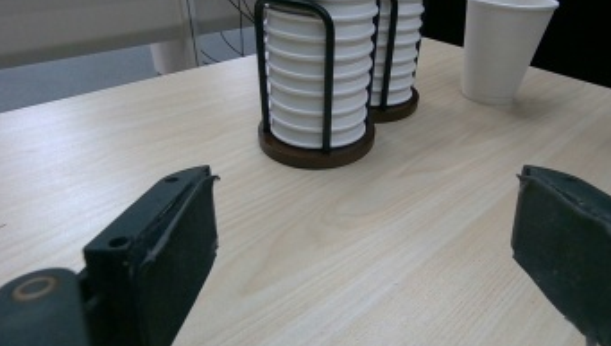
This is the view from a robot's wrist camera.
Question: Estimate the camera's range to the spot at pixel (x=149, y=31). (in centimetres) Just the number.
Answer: 128.1

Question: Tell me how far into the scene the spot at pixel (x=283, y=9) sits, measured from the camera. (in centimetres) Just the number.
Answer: 26.3

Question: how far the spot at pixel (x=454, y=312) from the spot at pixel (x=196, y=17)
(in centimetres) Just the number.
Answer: 135.4

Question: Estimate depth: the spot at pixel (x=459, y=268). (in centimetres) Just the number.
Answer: 23.0

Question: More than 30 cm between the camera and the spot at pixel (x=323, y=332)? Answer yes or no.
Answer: no

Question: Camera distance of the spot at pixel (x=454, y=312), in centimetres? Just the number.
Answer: 20.6

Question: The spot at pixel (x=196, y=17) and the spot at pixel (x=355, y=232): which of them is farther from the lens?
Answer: spot at pixel (x=196, y=17)

